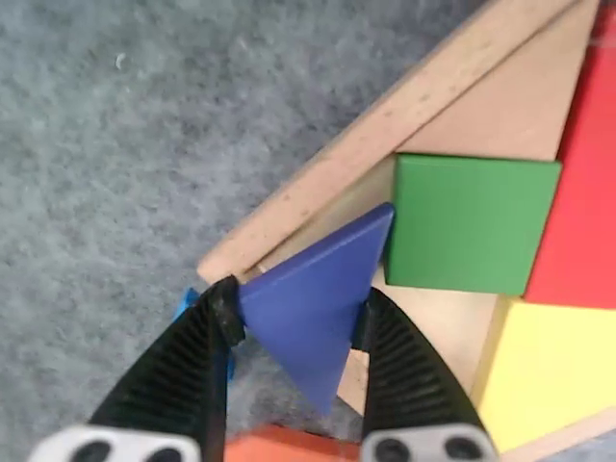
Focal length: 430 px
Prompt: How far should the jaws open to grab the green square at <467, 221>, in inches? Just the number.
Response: 1.4

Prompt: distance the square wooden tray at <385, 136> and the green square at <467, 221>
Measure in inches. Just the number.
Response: 1.2

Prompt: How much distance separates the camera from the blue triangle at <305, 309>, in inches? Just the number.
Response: 4.5

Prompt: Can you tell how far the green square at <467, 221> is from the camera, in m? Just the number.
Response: 0.109

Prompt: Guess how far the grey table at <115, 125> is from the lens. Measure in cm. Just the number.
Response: 11.3

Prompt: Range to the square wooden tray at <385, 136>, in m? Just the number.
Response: 0.101

